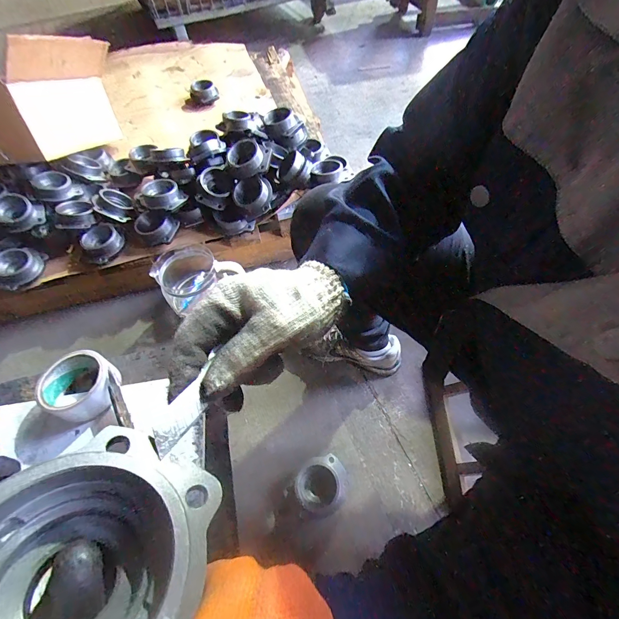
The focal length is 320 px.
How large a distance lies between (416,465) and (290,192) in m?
0.716

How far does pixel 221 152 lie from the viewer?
2.699 feet

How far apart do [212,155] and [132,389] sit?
2.025 feet

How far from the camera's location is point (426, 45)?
1892mm

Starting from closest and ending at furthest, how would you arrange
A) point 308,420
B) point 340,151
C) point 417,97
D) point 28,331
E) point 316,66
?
point 417,97 → point 308,420 → point 28,331 → point 340,151 → point 316,66

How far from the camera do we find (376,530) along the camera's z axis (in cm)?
58.9

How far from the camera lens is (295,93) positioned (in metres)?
1.364

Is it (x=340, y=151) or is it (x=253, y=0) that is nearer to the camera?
(x=340, y=151)

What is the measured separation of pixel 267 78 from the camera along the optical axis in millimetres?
1423

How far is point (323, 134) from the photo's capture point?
4.397 ft

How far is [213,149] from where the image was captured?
0.812 meters

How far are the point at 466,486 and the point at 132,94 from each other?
5.593ft

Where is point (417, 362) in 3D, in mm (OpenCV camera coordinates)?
(256, 124, 750)

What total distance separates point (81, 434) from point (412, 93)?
1865 mm

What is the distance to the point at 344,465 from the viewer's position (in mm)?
645

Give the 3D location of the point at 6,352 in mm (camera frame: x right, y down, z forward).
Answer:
(-757, 108, 795)

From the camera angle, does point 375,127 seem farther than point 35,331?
Yes

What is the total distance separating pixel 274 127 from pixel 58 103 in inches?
25.23

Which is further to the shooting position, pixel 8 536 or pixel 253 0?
pixel 253 0

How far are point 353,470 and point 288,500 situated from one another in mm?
140

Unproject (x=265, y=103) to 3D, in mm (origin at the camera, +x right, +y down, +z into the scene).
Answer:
(-178, -836, 1292)

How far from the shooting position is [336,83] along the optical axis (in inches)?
65.06

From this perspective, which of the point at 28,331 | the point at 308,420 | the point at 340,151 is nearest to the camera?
the point at 308,420
